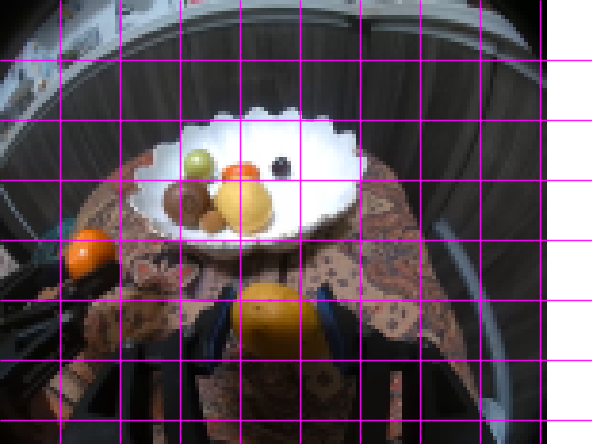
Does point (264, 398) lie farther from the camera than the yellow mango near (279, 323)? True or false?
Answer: True.
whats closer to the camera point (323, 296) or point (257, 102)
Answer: Point (323, 296).
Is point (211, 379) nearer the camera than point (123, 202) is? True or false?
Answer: True.
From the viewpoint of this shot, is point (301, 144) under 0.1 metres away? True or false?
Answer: False.
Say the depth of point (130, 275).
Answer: Approx. 0.203 metres.
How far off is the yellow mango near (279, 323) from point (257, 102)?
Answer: Approx. 0.541 metres.
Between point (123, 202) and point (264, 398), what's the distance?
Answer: Approx. 0.351 metres.
